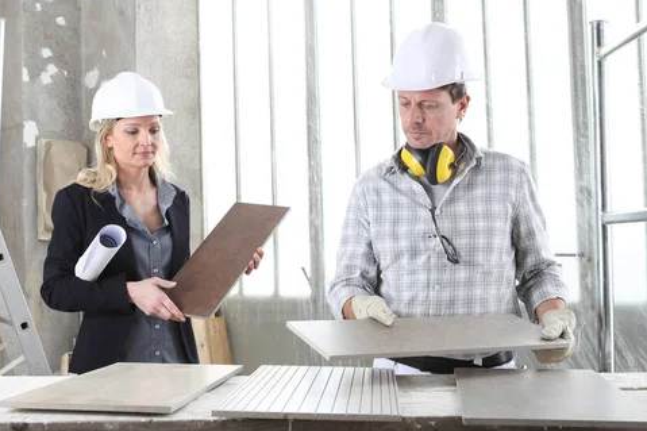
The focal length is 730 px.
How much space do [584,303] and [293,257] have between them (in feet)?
5.69

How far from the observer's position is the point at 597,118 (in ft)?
6.65

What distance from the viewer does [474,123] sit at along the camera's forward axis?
387 cm

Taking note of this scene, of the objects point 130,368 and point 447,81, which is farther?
point 447,81

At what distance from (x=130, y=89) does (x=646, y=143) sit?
7.54ft

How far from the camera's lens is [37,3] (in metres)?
4.38

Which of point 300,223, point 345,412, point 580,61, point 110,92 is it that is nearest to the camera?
point 345,412

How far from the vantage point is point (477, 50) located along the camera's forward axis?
151 inches

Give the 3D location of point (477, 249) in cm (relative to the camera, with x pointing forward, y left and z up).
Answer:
(210, -44, -10)

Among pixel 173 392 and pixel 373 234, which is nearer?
pixel 173 392

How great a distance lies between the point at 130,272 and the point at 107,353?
268 mm

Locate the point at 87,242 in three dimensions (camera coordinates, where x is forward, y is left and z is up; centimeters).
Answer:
(241, 79, -9)

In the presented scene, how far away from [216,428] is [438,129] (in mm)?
1232

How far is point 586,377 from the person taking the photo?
4.88 ft

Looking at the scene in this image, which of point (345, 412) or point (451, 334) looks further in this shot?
point (451, 334)

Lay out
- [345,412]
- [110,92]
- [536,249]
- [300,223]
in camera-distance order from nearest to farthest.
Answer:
[345,412]
[536,249]
[110,92]
[300,223]

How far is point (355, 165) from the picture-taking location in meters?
4.28

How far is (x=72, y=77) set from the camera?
463 cm

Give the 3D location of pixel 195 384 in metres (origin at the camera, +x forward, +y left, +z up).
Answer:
(1.48, 0.26, -0.34)

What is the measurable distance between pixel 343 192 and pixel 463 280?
2.29m

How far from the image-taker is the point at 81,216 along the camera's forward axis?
240 cm

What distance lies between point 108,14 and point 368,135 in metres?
1.83

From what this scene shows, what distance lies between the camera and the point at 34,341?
105 inches
